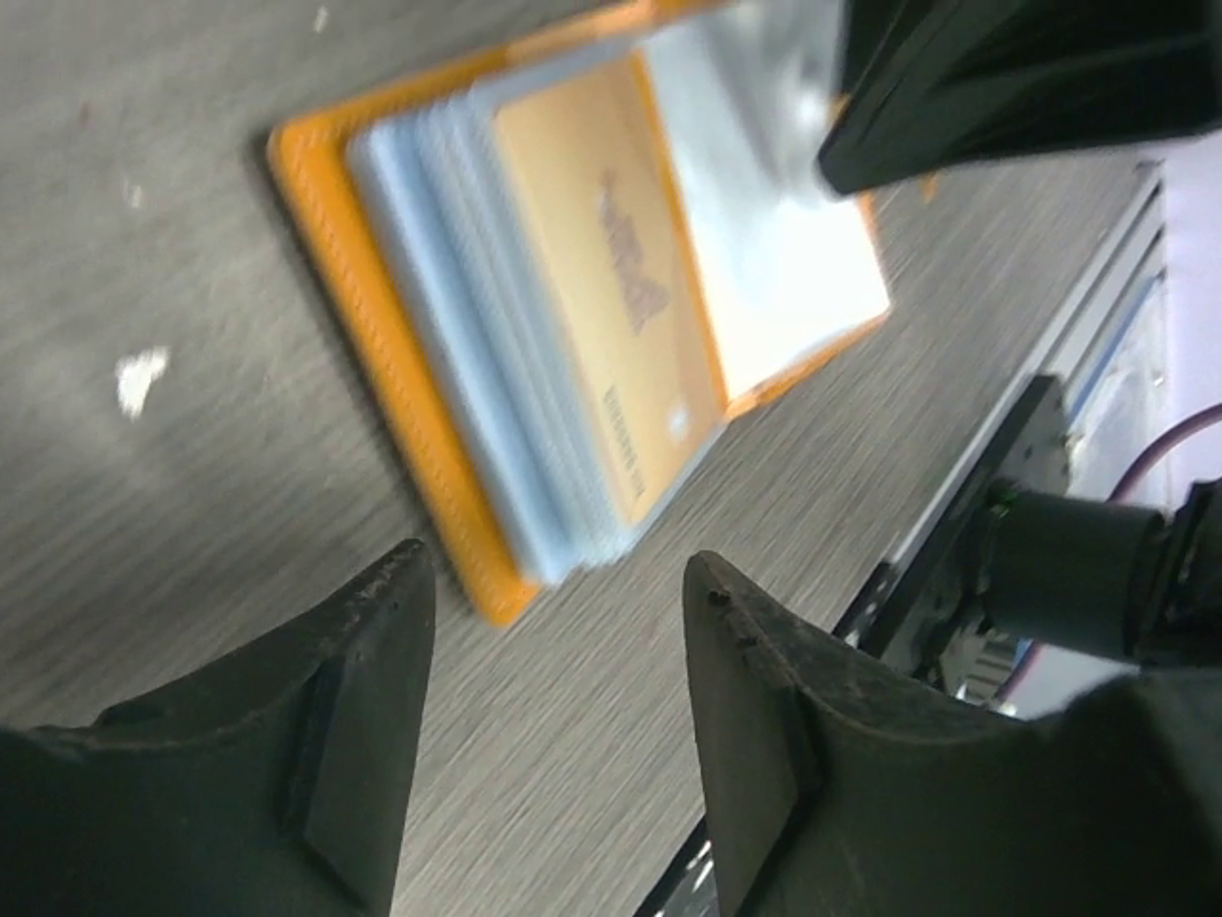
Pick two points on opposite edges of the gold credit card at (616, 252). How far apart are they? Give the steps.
True size ~ 8.4 cm
Endpoints: (559, 82), (687, 465)
Apparent size = sqrt((687 - 559)**2 + (465 - 82)**2) = 404 px
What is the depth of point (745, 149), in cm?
19.7
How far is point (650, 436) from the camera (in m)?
0.17
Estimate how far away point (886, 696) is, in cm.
7.8
